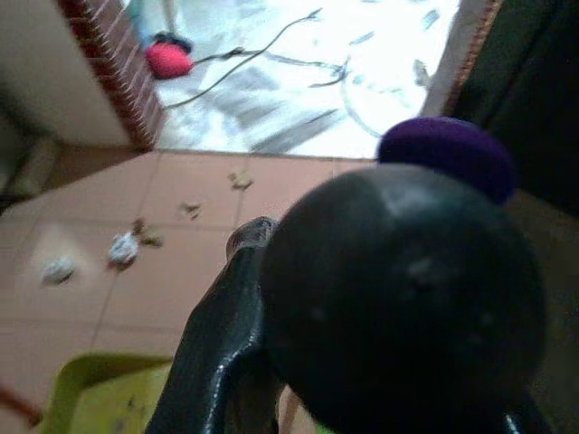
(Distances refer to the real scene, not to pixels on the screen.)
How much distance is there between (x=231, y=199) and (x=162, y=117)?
423 millimetres

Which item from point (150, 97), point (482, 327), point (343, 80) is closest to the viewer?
point (482, 327)

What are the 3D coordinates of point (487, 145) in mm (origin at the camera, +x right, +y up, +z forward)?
(440, 146, 815)

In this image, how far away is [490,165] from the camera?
816 millimetres

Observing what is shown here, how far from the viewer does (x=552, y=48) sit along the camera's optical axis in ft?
2.72

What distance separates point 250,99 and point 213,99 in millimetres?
135

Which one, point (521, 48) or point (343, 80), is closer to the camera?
point (521, 48)

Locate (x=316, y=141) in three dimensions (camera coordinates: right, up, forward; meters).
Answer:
(0.089, 0.229, 1.213)

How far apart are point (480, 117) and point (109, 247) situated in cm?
108.5

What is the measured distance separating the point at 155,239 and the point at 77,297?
0.23 metres

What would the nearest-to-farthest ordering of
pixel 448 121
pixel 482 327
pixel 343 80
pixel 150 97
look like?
pixel 482 327 < pixel 448 121 < pixel 150 97 < pixel 343 80

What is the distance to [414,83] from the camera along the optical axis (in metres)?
1.36

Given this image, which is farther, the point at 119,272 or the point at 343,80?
the point at 343,80

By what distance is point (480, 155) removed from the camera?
0.83 m

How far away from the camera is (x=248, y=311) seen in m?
0.06

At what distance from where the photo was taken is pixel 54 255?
0.99 metres

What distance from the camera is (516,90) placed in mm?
921

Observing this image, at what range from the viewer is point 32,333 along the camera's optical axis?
34.70 inches

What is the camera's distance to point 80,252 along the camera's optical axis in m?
1.00

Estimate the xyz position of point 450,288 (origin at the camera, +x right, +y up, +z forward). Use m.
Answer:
(0.025, -0.012, 0.057)

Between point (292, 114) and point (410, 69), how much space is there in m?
0.51

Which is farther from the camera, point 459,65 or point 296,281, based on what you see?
point 459,65

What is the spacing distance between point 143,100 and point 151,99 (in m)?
0.06
